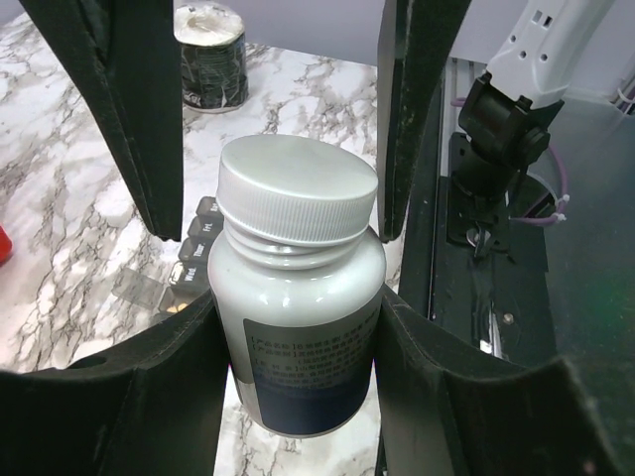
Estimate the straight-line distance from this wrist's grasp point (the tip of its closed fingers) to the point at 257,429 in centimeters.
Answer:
21.8

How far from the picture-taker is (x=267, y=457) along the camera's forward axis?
304 mm

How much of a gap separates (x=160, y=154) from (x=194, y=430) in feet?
0.24

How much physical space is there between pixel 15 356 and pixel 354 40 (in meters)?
0.64

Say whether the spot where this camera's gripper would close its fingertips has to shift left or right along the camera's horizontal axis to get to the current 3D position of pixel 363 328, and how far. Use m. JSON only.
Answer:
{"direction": "right", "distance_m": 0.018}

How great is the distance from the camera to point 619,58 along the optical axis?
0.60m

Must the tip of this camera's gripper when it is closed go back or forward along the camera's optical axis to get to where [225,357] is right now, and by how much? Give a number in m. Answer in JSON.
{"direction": "back", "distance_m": 0.021}

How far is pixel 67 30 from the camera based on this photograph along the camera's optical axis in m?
0.08

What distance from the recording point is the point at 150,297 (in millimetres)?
367

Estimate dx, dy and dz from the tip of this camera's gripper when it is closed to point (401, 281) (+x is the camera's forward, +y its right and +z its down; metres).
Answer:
(0.263, 0.092, 0.022)

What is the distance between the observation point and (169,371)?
0.08m

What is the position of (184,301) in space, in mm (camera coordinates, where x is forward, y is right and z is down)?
(367, -129, 56)

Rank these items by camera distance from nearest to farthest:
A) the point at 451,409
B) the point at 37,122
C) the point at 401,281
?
the point at 451,409, the point at 401,281, the point at 37,122

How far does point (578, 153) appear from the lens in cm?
55.7

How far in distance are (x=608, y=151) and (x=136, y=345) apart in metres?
0.69

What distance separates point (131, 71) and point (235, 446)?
297mm

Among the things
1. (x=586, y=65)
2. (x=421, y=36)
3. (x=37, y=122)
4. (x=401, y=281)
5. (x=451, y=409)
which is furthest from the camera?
(x=586, y=65)

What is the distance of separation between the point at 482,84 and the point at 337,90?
27.3 centimetres

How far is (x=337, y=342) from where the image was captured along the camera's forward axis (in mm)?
100

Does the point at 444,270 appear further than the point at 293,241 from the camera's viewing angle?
Yes

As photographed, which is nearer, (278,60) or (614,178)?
(614,178)

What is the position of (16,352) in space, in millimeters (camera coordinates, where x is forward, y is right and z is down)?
(336, -265, 96)

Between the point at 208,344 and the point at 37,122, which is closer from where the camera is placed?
the point at 208,344

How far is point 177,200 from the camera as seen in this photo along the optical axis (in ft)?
0.37

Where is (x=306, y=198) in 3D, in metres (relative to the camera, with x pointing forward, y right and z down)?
(0.078, -0.003, -0.009)

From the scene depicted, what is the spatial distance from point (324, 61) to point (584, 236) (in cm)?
47.0

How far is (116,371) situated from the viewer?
67 mm
